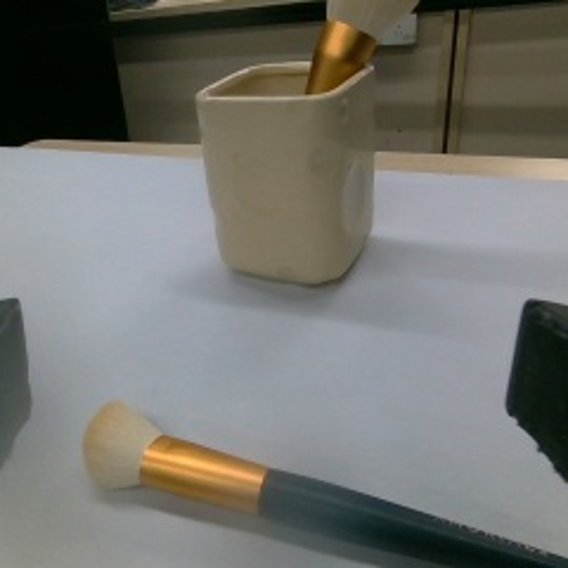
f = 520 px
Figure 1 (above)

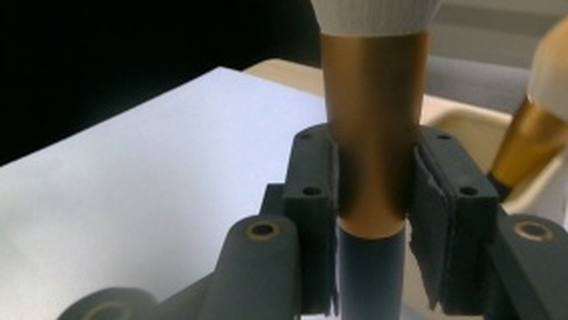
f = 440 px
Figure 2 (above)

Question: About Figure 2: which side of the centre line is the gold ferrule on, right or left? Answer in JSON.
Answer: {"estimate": "right"}

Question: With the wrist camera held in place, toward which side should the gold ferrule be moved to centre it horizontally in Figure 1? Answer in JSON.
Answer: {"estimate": "right"}

